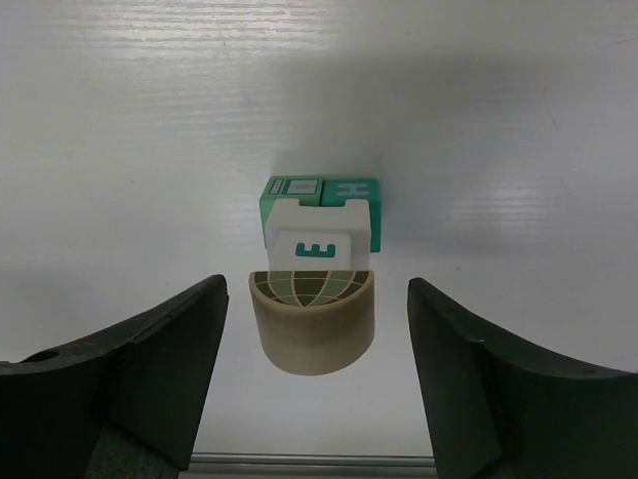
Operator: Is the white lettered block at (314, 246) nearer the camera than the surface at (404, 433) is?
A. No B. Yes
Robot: B.
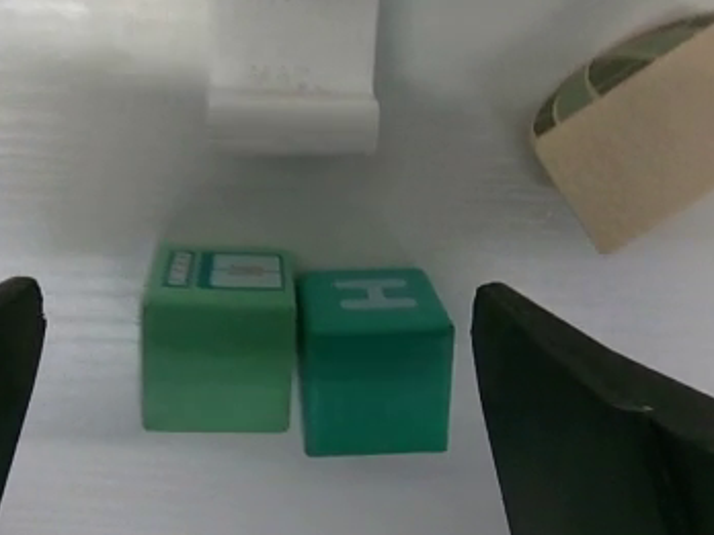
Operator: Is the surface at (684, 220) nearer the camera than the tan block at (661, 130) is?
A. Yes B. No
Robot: B.
